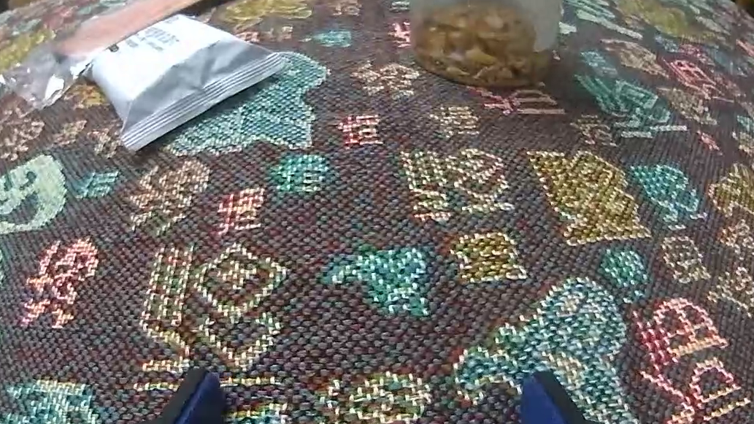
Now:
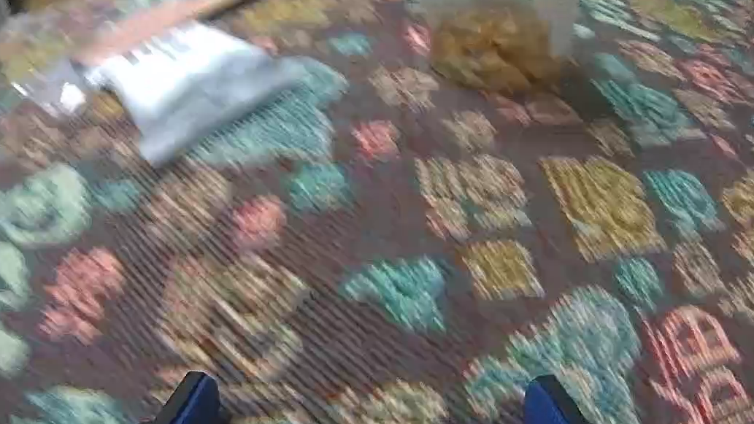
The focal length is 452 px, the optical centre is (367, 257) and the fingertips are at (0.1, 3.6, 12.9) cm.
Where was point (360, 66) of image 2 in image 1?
[345, 58]
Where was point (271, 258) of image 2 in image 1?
[254, 248]
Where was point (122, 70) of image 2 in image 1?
[105, 62]
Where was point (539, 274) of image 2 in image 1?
[525, 263]
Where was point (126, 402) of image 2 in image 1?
[105, 393]
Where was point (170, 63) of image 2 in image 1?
[154, 55]
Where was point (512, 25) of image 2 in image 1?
[497, 21]
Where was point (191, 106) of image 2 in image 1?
[175, 97]
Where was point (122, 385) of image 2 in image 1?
[102, 376]
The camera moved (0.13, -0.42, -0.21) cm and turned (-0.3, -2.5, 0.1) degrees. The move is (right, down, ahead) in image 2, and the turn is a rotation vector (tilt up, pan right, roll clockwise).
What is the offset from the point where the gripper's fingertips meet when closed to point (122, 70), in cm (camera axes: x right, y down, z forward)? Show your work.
Match in image 1: (105, 62)
Lens distortion: too large to triangulate
Estimated depth ≈ 21.5 cm
Right of the camera ≈ -14.0 cm
Down from the camera ≈ -10.8 cm
Offset = (right, down, depth) − fingertips = (-14.0, -10.8, 21.5) − (0.1, 3.6, 12.9) = (-14.1, -14.4, 8.6) cm
Between the fingers? no
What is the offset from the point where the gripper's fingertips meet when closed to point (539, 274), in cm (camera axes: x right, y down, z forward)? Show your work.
Match in image 1: (525, 263)
Lens distortion: small
Corrected for the turn = (525, 263) rotated by (0.3, 2.5, -0.1) degrees = (547, 260)
Disparity in y = 260 − 274 = -14 px
Pixels from centre = 260 − 257 = 3 px
Depth = (focal length × move down − pixels from centre × move ahead) / disparity = (452 × (-0.42) − 3 × (-0.21)) / (-14) = (-189.84 − (-0.63)) / (-14) = -189.21 / (-14) = 13.5 cm
Right of the camera ≈ 5.4 cm
Down from the camera ≈ 0.5 cm
Offset = (right, down, depth) − fingertips = (5.4, 0.5, 13.5) − (0.1, 3.6, 12.9) = (5.3, -3.1, 0.6) cm
Between the fingers? no
